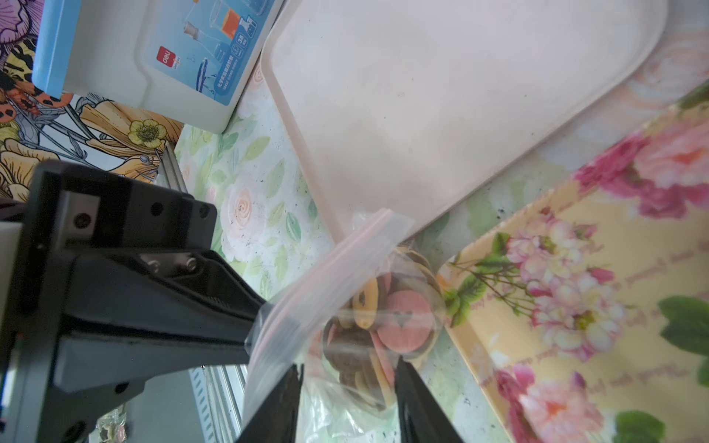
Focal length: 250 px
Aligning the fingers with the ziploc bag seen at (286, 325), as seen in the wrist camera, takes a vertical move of 0.019 m up.
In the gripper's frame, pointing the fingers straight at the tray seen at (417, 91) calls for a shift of 0.054 m to the right and 0.093 m up.
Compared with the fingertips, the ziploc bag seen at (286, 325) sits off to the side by 0.023 m to the left.
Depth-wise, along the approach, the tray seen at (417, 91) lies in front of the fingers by 0.162 m.
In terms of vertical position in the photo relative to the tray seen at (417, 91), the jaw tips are further down.
